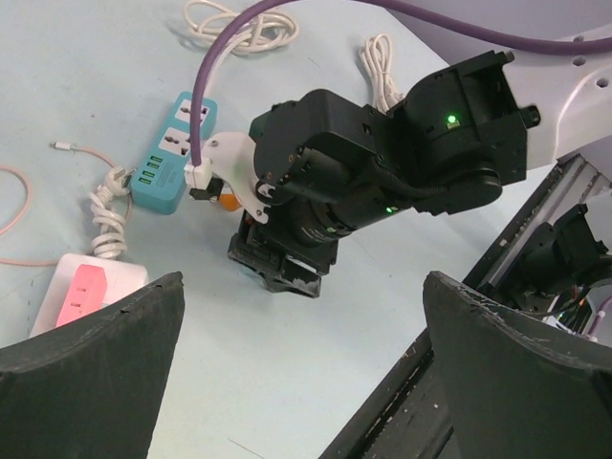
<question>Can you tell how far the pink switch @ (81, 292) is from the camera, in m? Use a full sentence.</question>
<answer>Relative to the camera, the pink switch @ (81, 292) sits at a depth of 0.317 m.</answer>
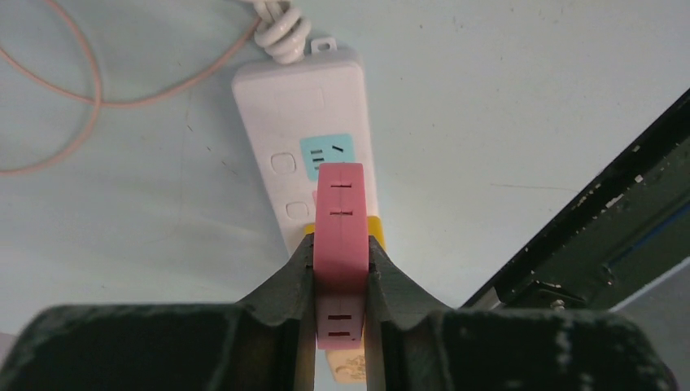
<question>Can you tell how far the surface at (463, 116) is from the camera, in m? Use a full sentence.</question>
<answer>Relative to the camera, the surface at (463, 116) sits at a depth of 0.248 m.</answer>
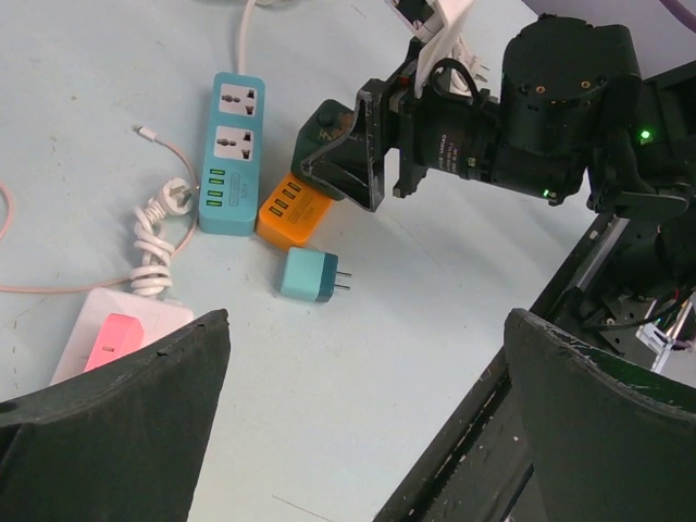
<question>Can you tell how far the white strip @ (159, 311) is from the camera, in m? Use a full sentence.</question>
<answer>Relative to the camera, the white strip @ (159, 311) sits at a depth of 0.364 m.</answer>
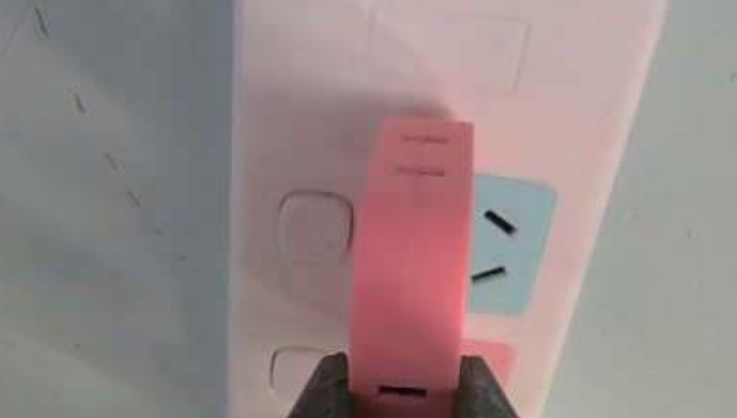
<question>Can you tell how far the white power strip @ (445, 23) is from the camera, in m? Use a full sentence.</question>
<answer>Relative to the camera, the white power strip @ (445, 23) sits at a depth of 0.149 m.</answer>
